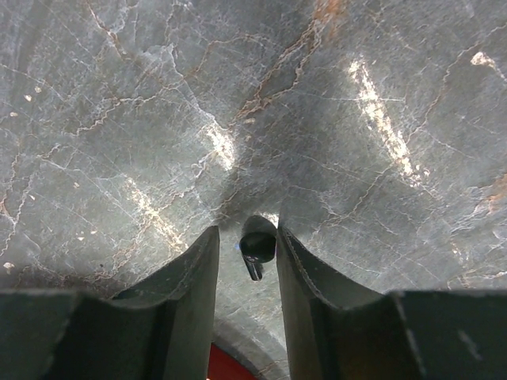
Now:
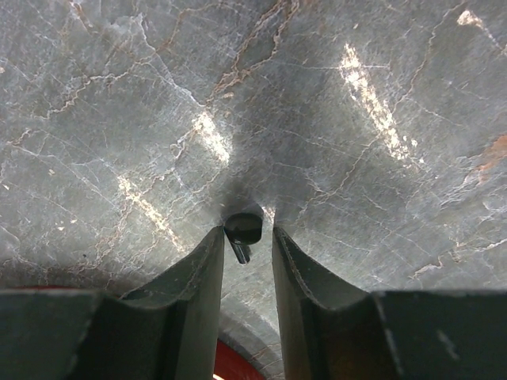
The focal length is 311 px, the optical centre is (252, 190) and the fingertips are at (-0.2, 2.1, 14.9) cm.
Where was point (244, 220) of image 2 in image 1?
[258, 239]
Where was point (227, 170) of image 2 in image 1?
[245, 190]
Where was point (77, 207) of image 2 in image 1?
[98, 219]
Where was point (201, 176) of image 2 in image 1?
[219, 195]
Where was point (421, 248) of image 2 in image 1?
[430, 273]
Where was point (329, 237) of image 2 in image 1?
[341, 258]
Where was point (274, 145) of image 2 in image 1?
[291, 168]
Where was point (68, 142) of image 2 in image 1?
[94, 158]
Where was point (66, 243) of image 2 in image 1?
[85, 253]
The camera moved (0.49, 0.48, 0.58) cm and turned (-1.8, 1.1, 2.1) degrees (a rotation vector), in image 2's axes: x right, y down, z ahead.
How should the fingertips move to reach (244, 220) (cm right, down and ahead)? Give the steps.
In image 1: (258, 239)
Lens distortion: small
Corrected for the turn = (258, 239) rotated by (1.8, -1.1, -2.1) degrees = (254, 229)
Parallax in x = 254 − 244 = 10 px
Pixels from centre = 254 − 252 = 2 px
Depth = (focal length × move right − pixels from centre × move ahead) / parallax = (311 × 0.49 − 2 × 0.58) / 10 = (152.39 − 1.16) / 10 = 151.23 / 10 = 15.1 cm
Right of the camera = (x − centre x) × depth / focal length = (244 − 252) × 15.1 / 311 = -0.4 cm
Down from the camera = (y − centre y) × depth / focal length = (220 − 190) × 15.1 / 311 = 1.5 cm
From the fingertips = (right, down, depth) − fingertips = (-0.4, 1.5, 15.1) − (-0.2, 2.1, 14.9) = (-0.2, -0.6, 0.2) cm
If I closed now, would that point be between the fingertips? maybe
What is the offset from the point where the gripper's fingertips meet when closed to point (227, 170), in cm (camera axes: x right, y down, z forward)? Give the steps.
In image 1: (245, 190)
Lens distortion: small
Corrected for the turn = (245, 190) rotated by (1.8, -1.1, -2.1) degrees = (239, 181)
Parallax in x = 239 − 227 = 12 px
Pixels from centre = 239 − 252 = -13 px
Depth = (focal length × move right − pixels from centre × move ahead) / parallax = (311 × 0.49 − (-13) × 0.58) / 12 = (152.39 − (-7.54)) / 12 = 159.93 / 12 = 13.3 cm
Right of the camera = (x − centre x) × depth / focal length = (227 − 252) × 13.3 / 311 = -1.1 cm
Down from the camera = (y − centre y) × depth / focal length = (170 − 190) × 13.3 / 311 = -0.9 cm
From the fingertips = (right, down, depth) − fingertips = (-1.1, -0.9, 13.3) − (-0.2, 2.1, 14.9) = (-0.9, -3.0, -1.6) cm
If I closed now, would that point be between the fingertips? no
